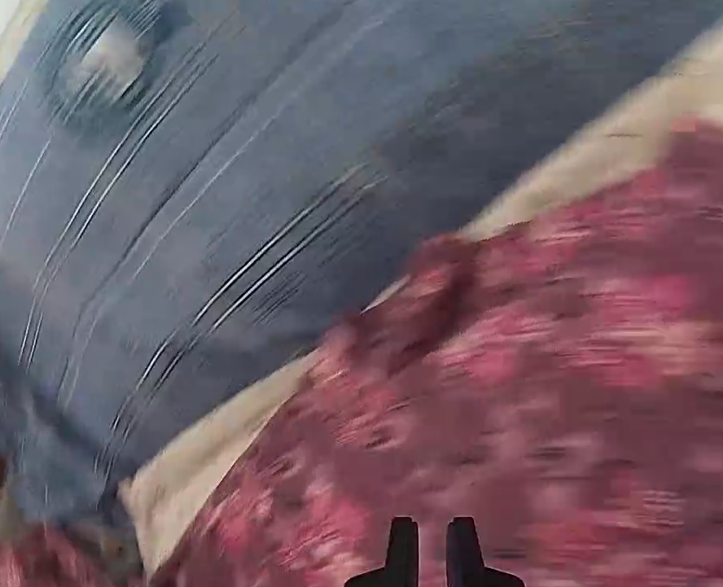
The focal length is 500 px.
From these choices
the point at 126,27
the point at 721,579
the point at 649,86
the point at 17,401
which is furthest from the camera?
the point at 17,401

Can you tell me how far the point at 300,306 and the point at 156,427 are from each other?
0.617ft

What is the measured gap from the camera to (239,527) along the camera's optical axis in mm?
249

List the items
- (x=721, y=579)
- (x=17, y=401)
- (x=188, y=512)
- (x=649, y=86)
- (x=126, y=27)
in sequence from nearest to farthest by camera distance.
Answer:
(x=721, y=579) → (x=649, y=86) → (x=126, y=27) → (x=188, y=512) → (x=17, y=401)

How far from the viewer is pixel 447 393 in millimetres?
212

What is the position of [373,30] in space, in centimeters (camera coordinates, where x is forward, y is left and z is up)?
(27.5, -0.3, 16.2)

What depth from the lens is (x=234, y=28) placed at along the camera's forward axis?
29.8 centimetres

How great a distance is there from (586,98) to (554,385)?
180 mm

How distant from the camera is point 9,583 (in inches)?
14.73

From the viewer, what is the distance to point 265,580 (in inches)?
8.40

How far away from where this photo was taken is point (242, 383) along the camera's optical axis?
0.37 meters

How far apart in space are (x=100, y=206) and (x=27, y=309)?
0.15 metres

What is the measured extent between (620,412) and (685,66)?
8.63 inches

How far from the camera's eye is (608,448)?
0.453 feet

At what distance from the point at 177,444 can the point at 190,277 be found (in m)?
0.15

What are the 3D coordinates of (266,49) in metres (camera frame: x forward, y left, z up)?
(0.298, 0.064, 0.162)

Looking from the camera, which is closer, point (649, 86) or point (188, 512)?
point (649, 86)

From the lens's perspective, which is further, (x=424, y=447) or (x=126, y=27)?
(x=126, y=27)

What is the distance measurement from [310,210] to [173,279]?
12.3cm

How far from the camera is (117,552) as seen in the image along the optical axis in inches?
16.56

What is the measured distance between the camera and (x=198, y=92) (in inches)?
12.54

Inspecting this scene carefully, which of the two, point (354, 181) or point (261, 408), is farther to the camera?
point (261, 408)

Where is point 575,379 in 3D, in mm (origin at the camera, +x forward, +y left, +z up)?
(167, -77, -29)
